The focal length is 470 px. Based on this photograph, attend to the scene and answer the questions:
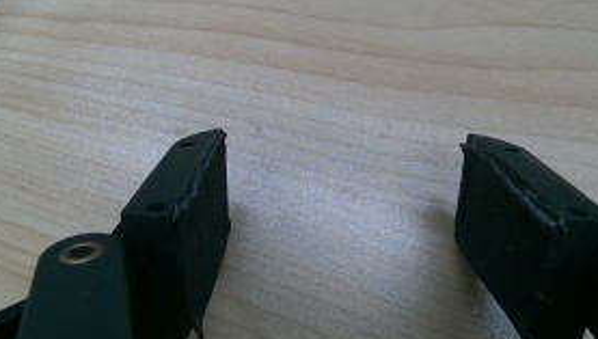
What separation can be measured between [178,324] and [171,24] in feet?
0.315

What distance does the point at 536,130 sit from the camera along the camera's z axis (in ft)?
0.398

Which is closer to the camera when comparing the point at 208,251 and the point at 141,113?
the point at 208,251

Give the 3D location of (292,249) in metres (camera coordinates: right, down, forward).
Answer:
(-0.001, 0.018, 0.107)

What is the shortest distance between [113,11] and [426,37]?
0.094 meters

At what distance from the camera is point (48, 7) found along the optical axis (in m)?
0.141

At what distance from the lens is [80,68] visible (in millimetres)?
130

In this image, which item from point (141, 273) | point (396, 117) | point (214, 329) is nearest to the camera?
point (141, 273)

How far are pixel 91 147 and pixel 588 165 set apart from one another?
0.125 meters

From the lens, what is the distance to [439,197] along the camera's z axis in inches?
4.43

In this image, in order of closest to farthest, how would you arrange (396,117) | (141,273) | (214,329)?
(141,273) < (214,329) < (396,117)

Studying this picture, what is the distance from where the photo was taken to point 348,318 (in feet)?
0.328

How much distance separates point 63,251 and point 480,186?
0.070m

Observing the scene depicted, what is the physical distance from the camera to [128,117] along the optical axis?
123 millimetres

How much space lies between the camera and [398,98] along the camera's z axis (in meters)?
0.126

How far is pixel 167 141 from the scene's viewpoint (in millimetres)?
120

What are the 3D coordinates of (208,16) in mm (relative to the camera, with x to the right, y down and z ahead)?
(-27, -46, 139)

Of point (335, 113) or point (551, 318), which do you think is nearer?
point (551, 318)

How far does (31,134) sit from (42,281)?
0.251 ft

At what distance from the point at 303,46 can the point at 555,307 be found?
0.092 m

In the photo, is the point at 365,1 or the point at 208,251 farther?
the point at 365,1

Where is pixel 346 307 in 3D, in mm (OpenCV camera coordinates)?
(10, 29, 101)

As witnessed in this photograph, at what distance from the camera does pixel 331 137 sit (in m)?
0.120
